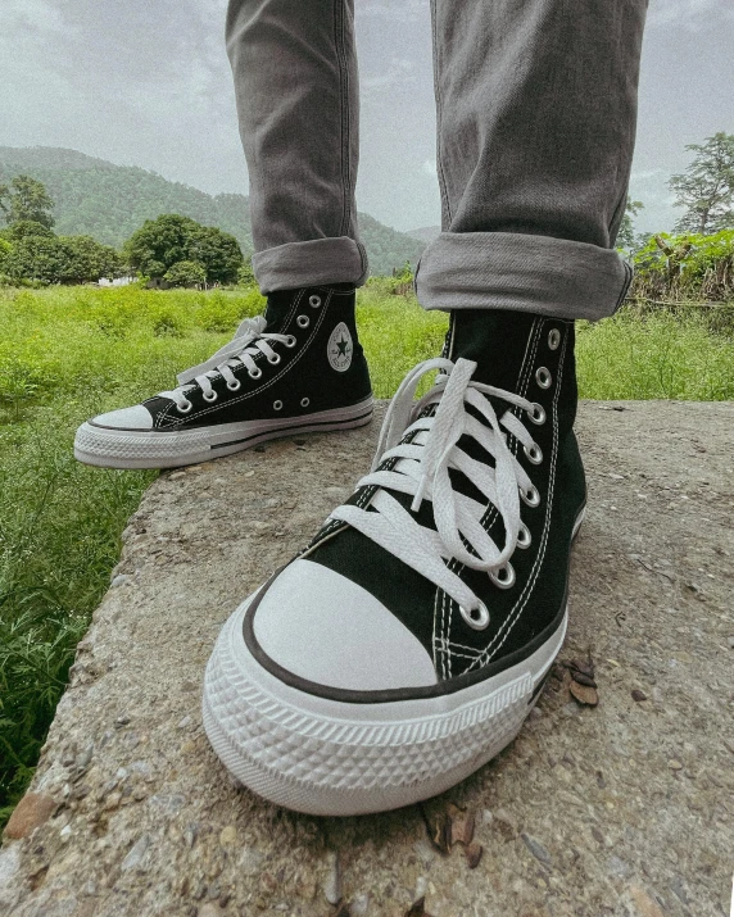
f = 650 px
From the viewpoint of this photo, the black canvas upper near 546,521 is twenty-nine centimetres away.
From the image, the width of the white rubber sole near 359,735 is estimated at ten centimetres.
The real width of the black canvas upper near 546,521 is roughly nine centimetres.
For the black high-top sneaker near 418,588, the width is ten centimetres.
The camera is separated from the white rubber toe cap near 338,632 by twenty-two centimetres.
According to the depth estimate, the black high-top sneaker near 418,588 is twenty-four centimetres from the camera.
